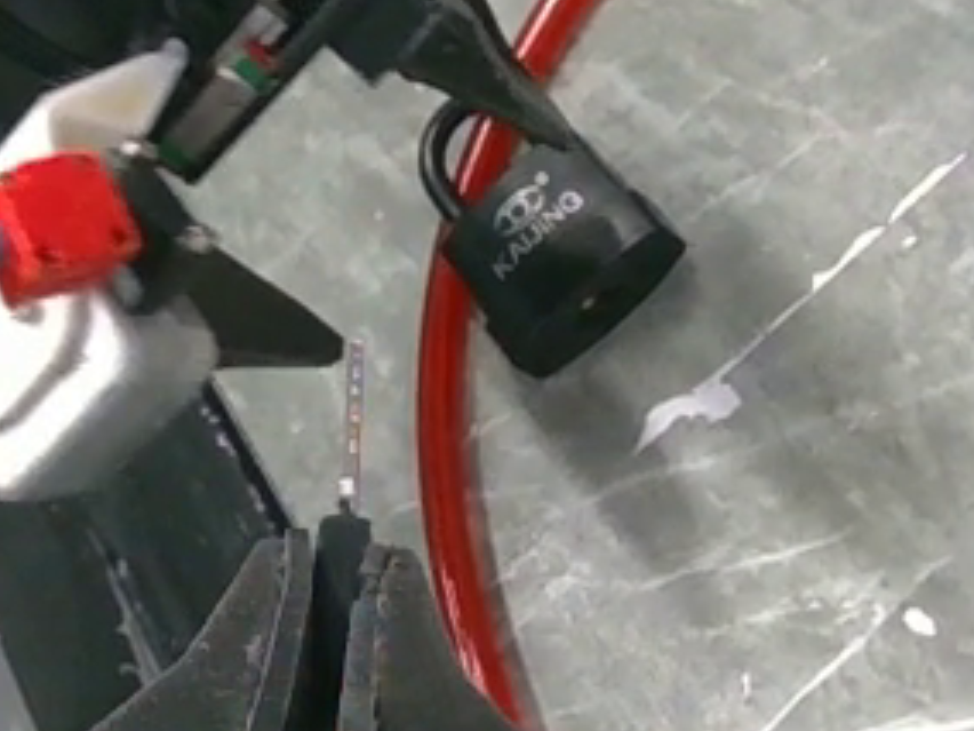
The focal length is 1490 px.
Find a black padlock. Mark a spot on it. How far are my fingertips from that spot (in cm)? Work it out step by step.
Where the fingertips would meet: pixel (342, 572), depth ≈ 14.9 cm
Black padlock: pixel (560, 245), depth ≈ 41.0 cm
Forward = object depth - fingertip depth = 41.0 - 14.9 = 26.1 cm
Right of the fingertips ≈ 5.0 cm
Down from the fingertips ≈ -5.7 cm
Straight-line distance = sqrt(forward^2 + right^2 + down^2) = sqrt(26.1^2 + 5.0^2 + (-5.7)^2) = 27.2 cm
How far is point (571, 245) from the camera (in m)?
0.409
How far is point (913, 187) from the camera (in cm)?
38.4
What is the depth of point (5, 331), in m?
0.241
